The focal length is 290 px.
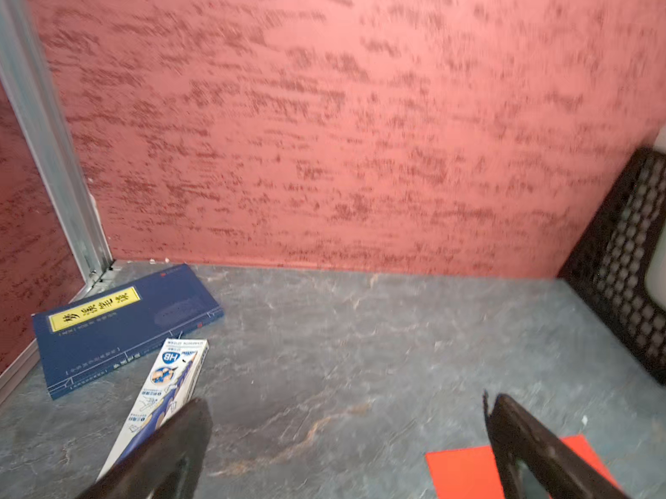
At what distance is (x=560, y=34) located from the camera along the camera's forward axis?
1.258 ft

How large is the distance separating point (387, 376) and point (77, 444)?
12.92 inches

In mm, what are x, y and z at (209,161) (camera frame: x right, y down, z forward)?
(-190, -128, 455)

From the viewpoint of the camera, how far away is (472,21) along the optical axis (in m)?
0.372

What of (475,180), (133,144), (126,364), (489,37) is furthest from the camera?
(475,180)

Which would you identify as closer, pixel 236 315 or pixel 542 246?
pixel 236 315

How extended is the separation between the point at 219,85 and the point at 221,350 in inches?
13.18

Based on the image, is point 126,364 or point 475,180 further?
point 475,180

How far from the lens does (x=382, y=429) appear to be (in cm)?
32.1

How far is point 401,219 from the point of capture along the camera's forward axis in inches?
20.74

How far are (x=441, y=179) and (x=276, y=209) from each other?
292 mm

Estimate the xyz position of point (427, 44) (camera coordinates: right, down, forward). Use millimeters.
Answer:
(131, -262, 383)

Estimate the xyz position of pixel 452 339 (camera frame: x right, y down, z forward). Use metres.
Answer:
(0.186, 0.132, 0.436)

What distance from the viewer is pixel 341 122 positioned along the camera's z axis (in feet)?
1.419

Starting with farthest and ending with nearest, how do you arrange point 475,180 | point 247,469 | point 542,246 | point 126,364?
point 542,246
point 475,180
point 126,364
point 247,469

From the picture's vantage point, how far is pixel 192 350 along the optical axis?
0.361 meters

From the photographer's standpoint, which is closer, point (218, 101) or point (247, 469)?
point (247, 469)

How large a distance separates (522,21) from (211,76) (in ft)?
1.405

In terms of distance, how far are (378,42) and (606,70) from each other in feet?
1.172

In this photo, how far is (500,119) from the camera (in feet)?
1.446

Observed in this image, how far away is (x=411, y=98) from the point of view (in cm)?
41.8

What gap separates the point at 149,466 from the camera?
0.235 ft

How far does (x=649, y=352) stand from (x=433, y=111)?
495 millimetres
